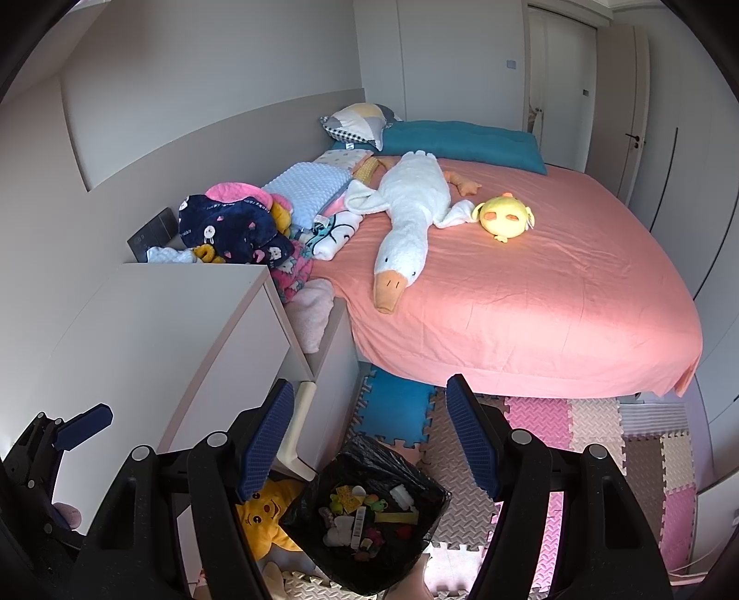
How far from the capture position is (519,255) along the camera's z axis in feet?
2.744

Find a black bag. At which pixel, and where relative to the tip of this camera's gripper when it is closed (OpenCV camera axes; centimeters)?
(370, 457), offset (-0.2, 37.1, 58.3)

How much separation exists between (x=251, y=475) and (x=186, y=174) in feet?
3.038

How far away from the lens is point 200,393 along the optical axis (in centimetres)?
28.2

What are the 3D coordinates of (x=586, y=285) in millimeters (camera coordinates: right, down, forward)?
(698, -81, 719)

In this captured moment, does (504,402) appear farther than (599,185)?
No

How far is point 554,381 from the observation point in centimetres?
82.1

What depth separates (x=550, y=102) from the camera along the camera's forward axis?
2.428 m

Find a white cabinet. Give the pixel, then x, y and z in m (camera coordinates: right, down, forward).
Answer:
(176, 333), at (-0.267, 0.031, 0.323)

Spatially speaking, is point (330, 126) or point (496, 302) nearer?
point (496, 302)

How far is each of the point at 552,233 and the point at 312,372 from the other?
1002mm

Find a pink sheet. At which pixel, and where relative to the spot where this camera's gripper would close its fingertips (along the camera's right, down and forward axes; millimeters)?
(531, 300), offset (453, -64, 579)

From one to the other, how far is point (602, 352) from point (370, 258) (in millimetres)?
816

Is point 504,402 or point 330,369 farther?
point 504,402

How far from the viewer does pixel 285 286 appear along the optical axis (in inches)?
28.38

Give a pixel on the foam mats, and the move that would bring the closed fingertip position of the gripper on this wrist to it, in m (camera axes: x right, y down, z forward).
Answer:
(578,429), offset (0.803, 0.426, 0.680)

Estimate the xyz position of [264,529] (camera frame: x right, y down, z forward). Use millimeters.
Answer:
(-320, 662, 624)

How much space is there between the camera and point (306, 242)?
2.755 feet

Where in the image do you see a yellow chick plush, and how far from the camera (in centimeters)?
(506,217), 86.0 centimeters

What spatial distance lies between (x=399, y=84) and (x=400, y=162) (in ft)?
5.956

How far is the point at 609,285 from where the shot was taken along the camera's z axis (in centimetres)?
70.4

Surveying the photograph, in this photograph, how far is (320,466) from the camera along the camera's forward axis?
71.4cm

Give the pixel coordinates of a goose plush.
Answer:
(407, 222)
